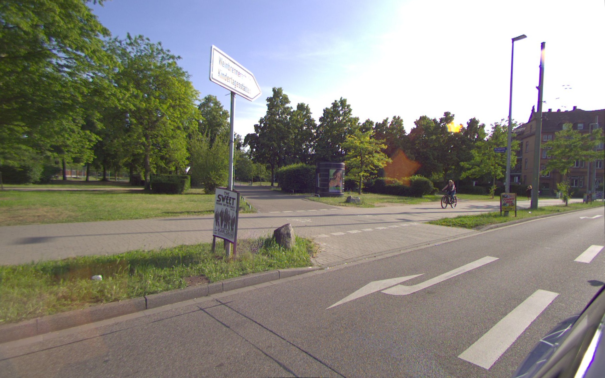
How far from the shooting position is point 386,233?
9.08 meters

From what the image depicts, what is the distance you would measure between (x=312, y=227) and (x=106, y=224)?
5.49 metres

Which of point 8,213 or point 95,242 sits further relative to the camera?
point 8,213

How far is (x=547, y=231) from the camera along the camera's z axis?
419 inches

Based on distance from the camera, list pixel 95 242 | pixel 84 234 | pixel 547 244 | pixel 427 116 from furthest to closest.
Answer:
pixel 427 116
pixel 547 244
pixel 84 234
pixel 95 242

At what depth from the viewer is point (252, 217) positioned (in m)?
10.6

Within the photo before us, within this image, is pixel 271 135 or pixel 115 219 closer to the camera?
pixel 115 219

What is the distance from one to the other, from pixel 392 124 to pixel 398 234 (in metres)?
45.5

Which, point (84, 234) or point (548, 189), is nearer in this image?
point (84, 234)

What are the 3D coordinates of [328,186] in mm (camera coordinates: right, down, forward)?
(2271, 113, 23993)

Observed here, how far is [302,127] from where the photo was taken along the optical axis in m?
53.1

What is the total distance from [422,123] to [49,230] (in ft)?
169

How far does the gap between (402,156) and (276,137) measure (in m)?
20.0

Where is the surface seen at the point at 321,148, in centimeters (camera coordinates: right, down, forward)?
(340, -518, 4539)

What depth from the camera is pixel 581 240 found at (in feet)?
29.7

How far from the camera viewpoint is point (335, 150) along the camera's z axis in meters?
45.6

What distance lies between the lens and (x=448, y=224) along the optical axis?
1149cm

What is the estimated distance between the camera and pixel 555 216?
16408mm

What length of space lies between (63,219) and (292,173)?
2090 centimetres

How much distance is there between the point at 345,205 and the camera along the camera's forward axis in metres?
16.6

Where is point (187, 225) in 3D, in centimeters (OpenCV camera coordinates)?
(-300, 104, 850)

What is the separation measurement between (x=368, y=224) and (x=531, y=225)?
7.04 meters

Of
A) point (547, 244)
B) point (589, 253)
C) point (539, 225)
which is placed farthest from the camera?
point (539, 225)
